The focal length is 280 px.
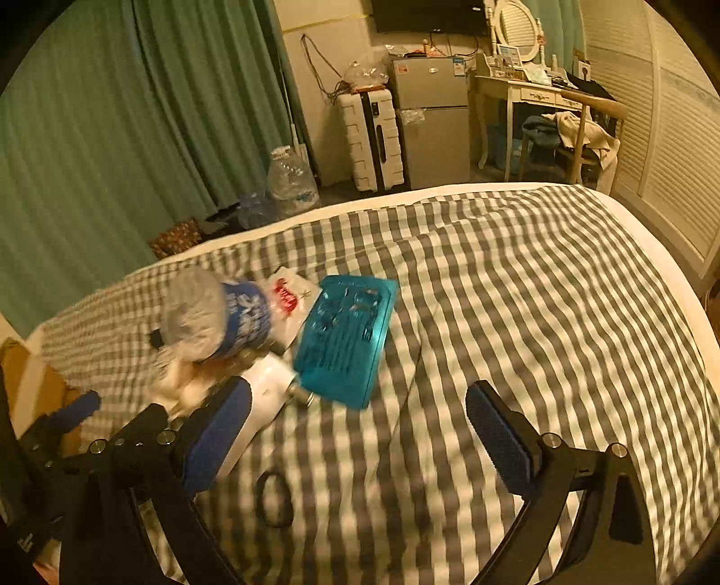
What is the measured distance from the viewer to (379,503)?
0.135m

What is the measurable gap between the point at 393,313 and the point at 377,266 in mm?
42

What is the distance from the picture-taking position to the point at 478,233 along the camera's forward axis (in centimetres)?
23.1

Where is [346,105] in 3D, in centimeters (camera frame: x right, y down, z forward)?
(-6.5, -93.5, 108.9)

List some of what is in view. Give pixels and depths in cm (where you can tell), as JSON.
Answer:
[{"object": "dressing table", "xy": [515, 93], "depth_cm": 97.6}, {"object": "white bottle", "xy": [265, 400], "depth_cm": 16.3}, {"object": "clear cup", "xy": [211, 319]}, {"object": "teal box", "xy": [346, 337], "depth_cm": 19.6}, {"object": "black ring", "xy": [274, 499]}]

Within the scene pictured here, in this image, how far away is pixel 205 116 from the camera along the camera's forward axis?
1.309 metres

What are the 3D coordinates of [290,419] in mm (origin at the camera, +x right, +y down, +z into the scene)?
(-50, 83, 179)

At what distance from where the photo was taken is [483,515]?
0.383 feet

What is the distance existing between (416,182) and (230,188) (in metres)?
1.300

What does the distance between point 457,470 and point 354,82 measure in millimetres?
1508

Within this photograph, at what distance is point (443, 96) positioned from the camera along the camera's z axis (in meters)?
1.083

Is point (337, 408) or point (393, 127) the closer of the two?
point (337, 408)

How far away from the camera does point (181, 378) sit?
15.4cm

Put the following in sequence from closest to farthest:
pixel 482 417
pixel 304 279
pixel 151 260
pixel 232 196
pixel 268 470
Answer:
1. pixel 482 417
2. pixel 268 470
3. pixel 304 279
4. pixel 151 260
5. pixel 232 196

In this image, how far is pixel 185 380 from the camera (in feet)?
0.514

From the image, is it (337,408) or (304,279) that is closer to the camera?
(337,408)

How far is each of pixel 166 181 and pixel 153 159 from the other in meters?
0.182

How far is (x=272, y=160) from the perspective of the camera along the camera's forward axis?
1.195 meters
